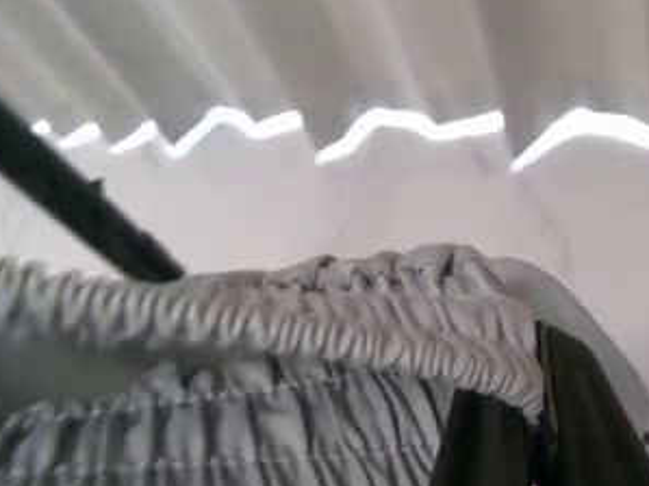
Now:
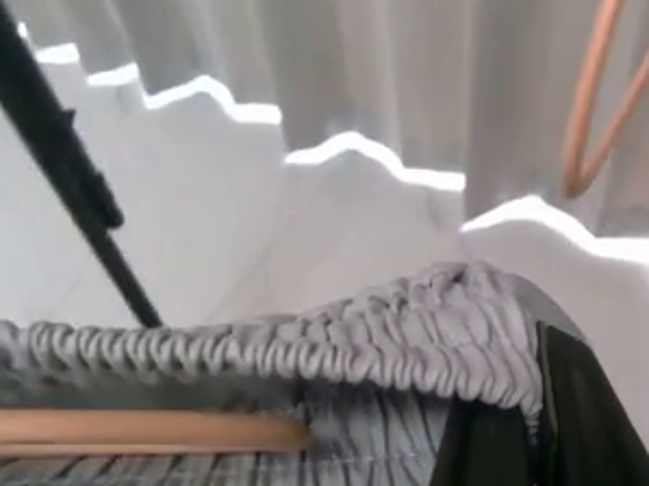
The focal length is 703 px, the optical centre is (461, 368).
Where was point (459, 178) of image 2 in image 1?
[495, 117]
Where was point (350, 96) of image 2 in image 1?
[360, 75]
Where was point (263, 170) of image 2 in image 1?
[300, 176]
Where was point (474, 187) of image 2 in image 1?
[513, 121]
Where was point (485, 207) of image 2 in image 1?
[530, 137]
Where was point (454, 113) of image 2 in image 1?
[469, 51]
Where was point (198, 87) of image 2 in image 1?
[214, 120]
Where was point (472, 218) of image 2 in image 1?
[520, 152]
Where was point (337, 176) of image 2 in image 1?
[374, 157]
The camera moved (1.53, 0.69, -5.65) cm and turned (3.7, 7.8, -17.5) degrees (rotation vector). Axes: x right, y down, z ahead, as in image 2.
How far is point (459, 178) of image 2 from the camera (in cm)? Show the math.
Match in image 1: (495, 117)
Lens distortion: small
Without the rotation = (495, 117) rotated by (-3.7, -7.8, 17.5) degrees = (466, 174)
Disparity in x = 466 - 459 = 7 px, too small to triangulate
Estimated depth: about 139.4 cm
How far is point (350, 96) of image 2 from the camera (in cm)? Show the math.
Match in image 1: (360, 75)
Lens distortion: small
Without the rotation = (360, 75) rotated by (-3.7, -7.8, 17.5) degrees = (352, 90)
Disparity in y = 90 - 96 = -6 px, too small to triangulate
Estimated depth: about 136.9 cm
